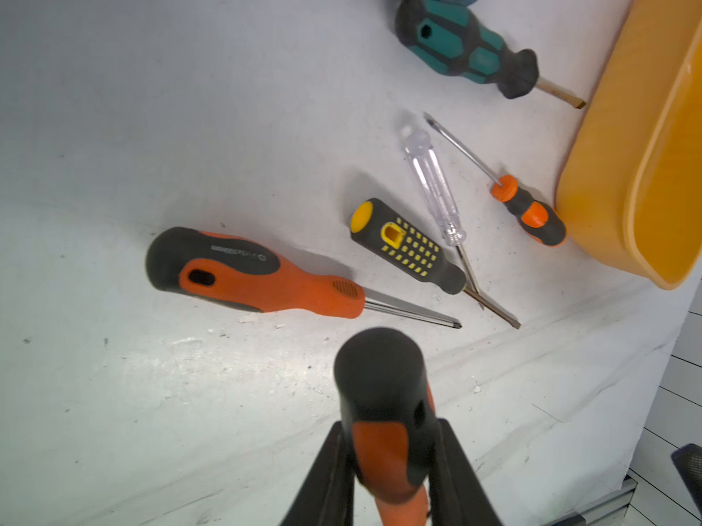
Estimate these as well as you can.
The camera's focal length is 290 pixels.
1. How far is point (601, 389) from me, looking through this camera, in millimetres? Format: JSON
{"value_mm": 361}
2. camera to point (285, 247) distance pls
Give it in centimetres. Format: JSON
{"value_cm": 16.5}
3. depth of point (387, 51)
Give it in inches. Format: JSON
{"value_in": 6.3}
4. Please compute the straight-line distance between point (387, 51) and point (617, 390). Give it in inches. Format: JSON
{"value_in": 20.1}
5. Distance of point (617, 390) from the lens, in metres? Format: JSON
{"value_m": 0.383}
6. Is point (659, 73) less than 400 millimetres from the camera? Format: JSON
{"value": true}
